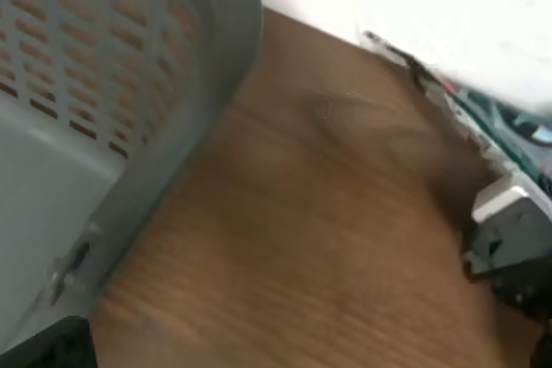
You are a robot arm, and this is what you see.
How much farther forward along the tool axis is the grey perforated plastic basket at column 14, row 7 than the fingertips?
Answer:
307 mm
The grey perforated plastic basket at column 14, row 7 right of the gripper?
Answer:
no
